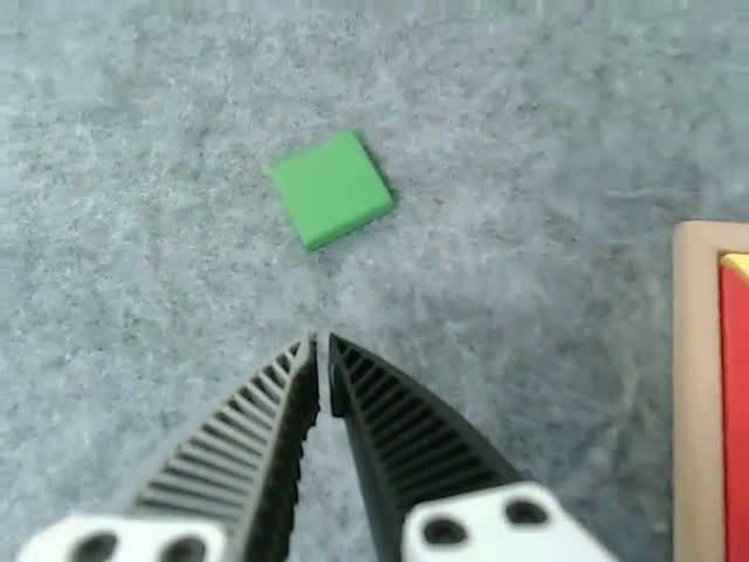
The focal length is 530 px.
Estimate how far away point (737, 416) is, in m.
0.153
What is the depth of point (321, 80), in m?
0.216
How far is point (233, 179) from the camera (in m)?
0.209
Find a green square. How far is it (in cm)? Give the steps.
Location: (330, 189)
Edges: (286, 211), (377, 165)
Size in pixels = sqrt((377 - 286)^2 + (211 - 165)^2) = 102 px
Physical size: about 3.7 cm
Distance from the camera = focal length * physical size / size in pixels = 530 * 3.7 / 102 = 19.2 cm
